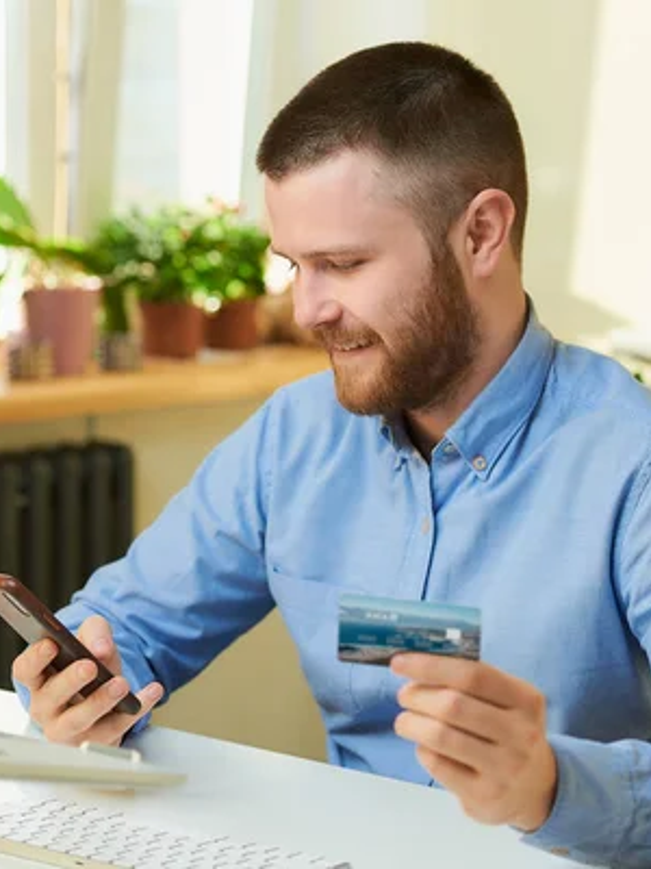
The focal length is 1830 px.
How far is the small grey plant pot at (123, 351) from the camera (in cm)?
355.5
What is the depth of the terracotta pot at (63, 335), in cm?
341.4
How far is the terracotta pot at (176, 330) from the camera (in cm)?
369.3
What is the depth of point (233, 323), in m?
3.863
